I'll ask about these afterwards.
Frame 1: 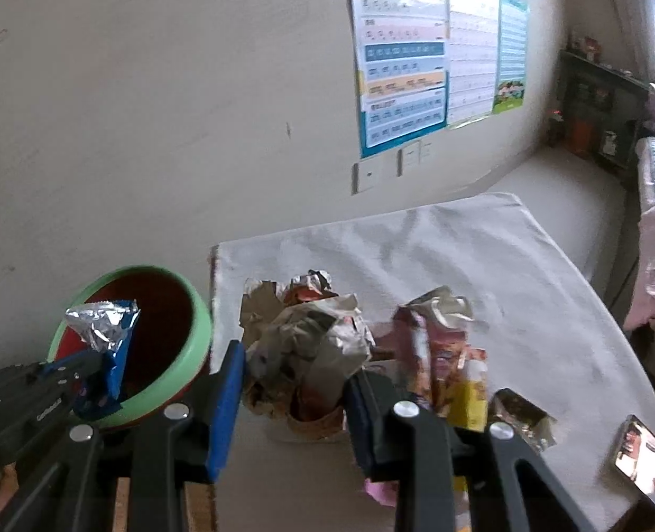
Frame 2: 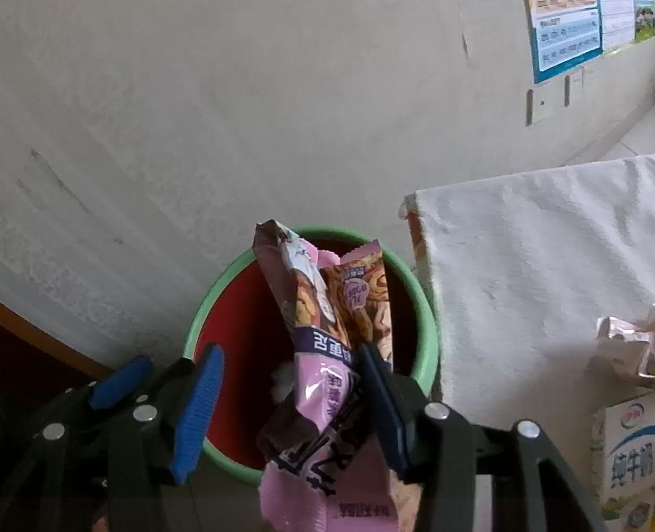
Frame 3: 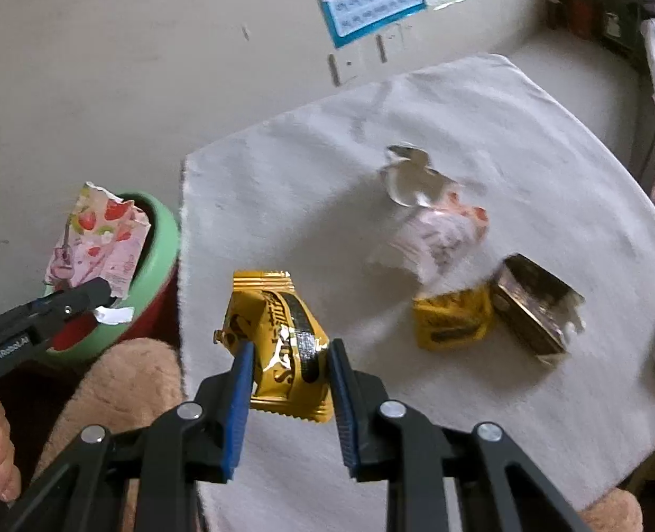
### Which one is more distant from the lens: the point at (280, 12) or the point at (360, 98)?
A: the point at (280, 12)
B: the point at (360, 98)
A

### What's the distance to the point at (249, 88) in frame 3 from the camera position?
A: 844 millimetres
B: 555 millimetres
B

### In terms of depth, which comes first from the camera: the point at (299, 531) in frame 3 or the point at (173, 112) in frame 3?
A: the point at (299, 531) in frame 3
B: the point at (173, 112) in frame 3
A

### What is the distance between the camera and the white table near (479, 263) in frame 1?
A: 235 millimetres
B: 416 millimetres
B

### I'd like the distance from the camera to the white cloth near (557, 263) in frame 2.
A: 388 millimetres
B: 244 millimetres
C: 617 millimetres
B

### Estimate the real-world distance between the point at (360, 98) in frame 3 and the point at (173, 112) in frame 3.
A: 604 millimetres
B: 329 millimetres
B

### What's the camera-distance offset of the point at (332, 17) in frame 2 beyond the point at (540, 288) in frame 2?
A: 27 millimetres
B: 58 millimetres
B

